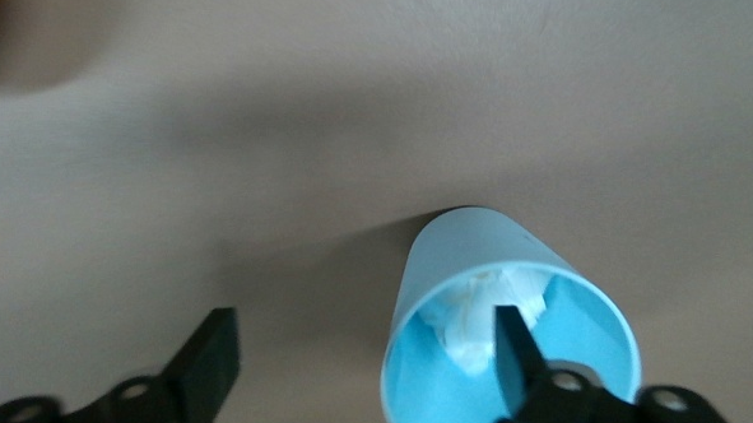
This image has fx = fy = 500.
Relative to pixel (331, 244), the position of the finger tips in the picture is lower.
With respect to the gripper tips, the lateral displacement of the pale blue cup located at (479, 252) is 3.7 cm right.
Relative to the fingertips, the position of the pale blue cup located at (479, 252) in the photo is higher.
